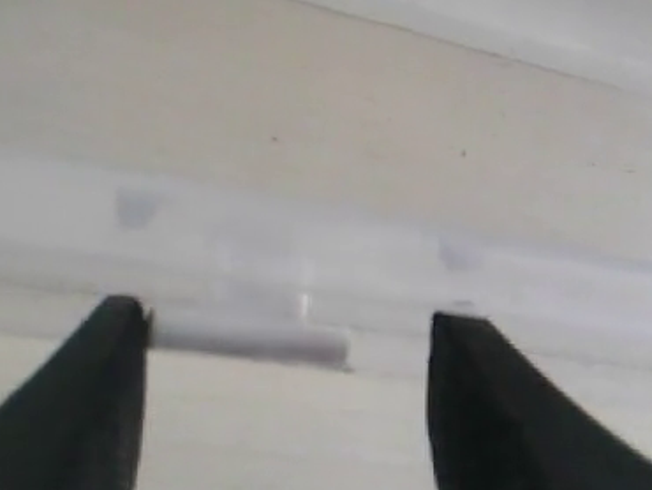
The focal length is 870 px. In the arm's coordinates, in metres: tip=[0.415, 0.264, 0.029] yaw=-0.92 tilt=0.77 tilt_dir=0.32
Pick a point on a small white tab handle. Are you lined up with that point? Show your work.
Small white tab handle: at (249, 344)
Where the gripper would land, going straight down: (230, 381)
Offset right in the picture ~ 0.003 m
Offset up in the picture ~ 0.006 m
Picture right, in the arm's axes = (cos(yaw), sin(yaw)) = (cos(-0.92), sin(-0.92)) = (0.606, -0.796)
Picture up, in the arm's axes = (-sin(yaw), cos(yaw)) = (0.796, 0.606)
Move = offset right * picture right + offset up * picture up = 0.003 * (0.606, -0.796) + 0.006 * (0.796, 0.606) = (0.007, 0.001) m
Goal = tip + move = (0.415, 0.264) + (0.007, 0.001) = (0.422, 0.265) m
Length of the move = sqrt(0.007**2 + 0.001**2) = 0.007 m
Lined up (within 0.02 m)? 0.007 < 0.02, so yes
